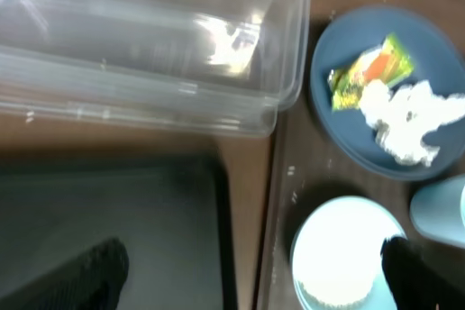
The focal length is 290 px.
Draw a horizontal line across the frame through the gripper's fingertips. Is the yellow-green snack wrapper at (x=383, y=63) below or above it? Above.
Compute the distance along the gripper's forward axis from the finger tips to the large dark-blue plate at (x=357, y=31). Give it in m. 0.306 m.
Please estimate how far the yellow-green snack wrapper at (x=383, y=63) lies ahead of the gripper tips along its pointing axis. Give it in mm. 299 mm.
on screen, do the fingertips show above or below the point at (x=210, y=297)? Above.
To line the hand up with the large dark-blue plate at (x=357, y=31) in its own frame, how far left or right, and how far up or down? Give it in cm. Right: 12.6 cm; up: 4.3 cm.
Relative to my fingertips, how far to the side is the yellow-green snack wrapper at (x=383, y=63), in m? Right: 0.161 m.
